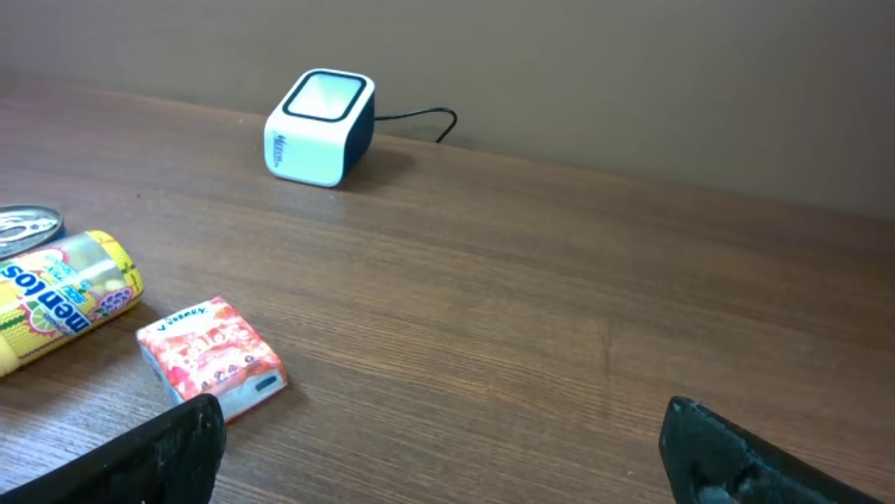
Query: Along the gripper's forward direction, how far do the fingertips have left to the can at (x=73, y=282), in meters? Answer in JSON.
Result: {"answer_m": 0.161}
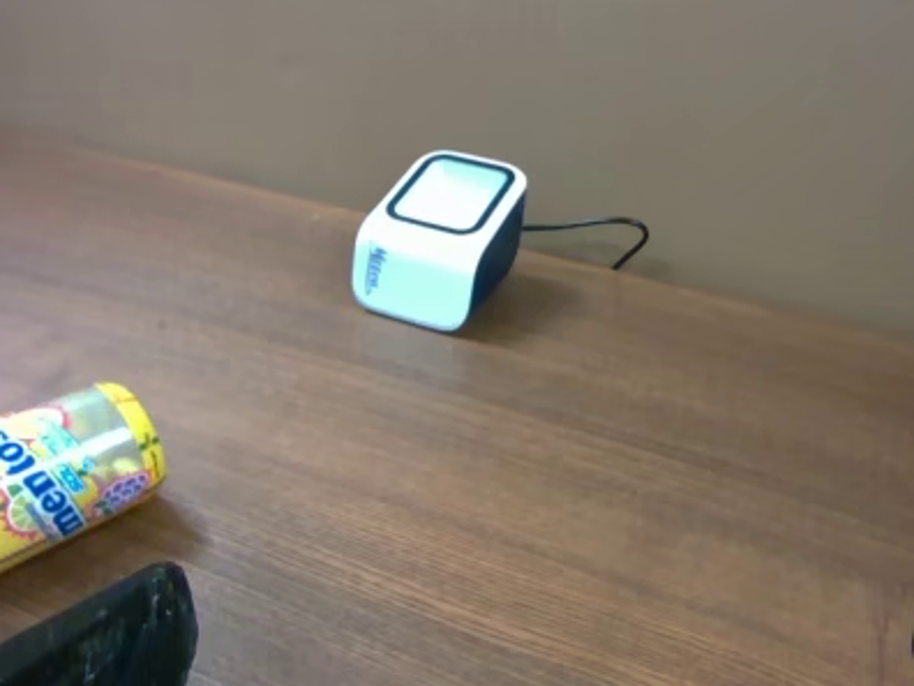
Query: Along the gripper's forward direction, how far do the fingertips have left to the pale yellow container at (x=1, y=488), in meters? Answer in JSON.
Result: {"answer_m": 0.153}
